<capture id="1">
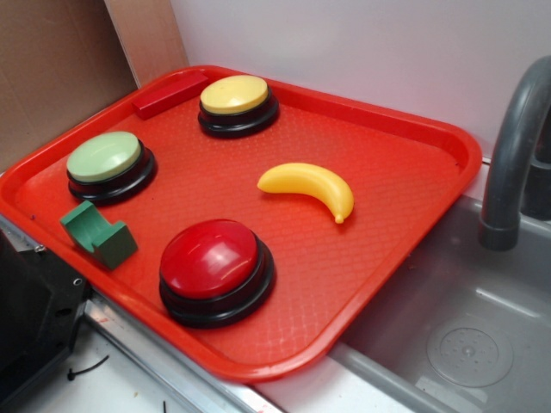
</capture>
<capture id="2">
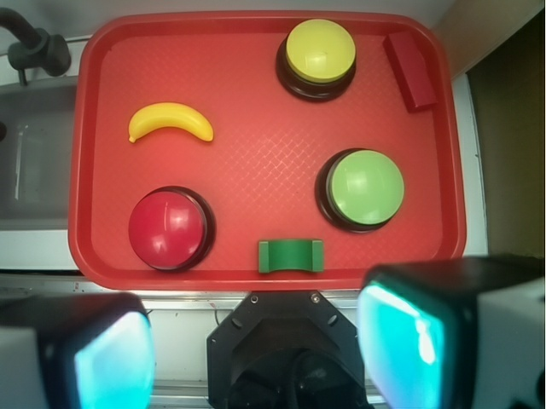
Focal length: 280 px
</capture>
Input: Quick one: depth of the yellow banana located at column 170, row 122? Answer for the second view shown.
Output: ~28 centimetres
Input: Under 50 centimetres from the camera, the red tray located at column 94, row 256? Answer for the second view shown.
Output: yes
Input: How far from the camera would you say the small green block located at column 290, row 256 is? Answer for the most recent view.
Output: ~27 centimetres
